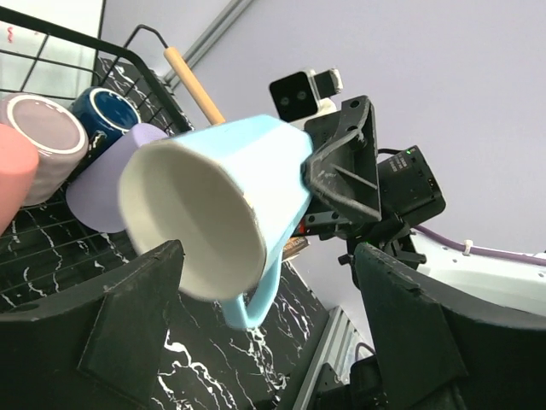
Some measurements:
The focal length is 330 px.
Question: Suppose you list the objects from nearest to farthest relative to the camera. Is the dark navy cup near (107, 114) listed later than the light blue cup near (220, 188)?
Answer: yes

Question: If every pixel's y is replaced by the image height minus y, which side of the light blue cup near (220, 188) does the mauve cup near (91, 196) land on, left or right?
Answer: left

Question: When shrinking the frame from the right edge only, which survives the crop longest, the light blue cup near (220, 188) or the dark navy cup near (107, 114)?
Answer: the dark navy cup

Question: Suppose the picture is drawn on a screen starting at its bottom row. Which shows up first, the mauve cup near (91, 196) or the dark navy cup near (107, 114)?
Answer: the mauve cup

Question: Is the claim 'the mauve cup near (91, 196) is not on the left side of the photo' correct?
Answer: no

